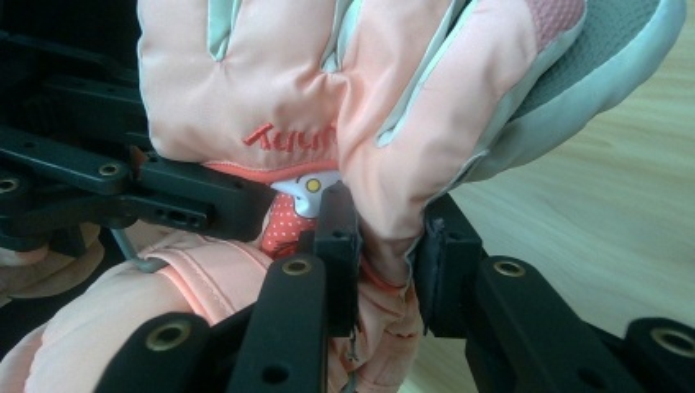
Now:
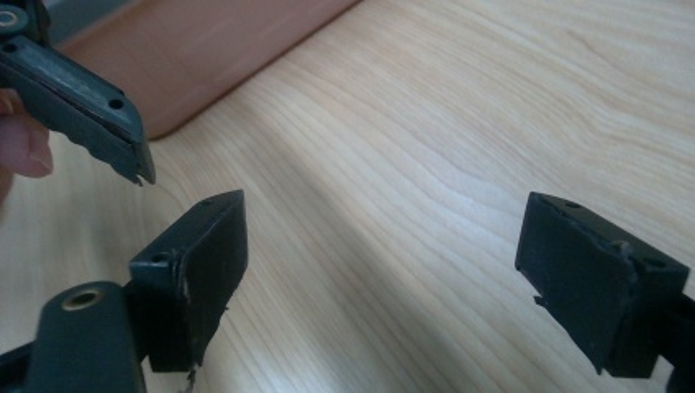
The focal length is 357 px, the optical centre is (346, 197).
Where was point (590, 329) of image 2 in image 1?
on the gripper
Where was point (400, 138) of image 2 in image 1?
hidden
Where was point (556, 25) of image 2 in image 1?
[527, 191]
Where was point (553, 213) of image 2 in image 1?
on the gripper
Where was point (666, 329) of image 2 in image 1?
on the gripper
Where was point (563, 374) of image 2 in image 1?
out of view
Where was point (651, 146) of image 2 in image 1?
[615, 291]
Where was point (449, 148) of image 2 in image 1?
hidden
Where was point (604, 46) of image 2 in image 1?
[564, 208]
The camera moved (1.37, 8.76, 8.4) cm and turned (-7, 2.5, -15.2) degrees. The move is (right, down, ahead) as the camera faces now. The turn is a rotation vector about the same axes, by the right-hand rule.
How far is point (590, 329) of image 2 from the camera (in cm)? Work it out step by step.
In image 1: it moves with the camera, so can't triangulate
Estimated depth ≈ 6.8 cm
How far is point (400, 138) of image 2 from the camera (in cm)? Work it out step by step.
In image 1: hidden, so can't triangulate
Estimated depth ≈ 17.4 cm
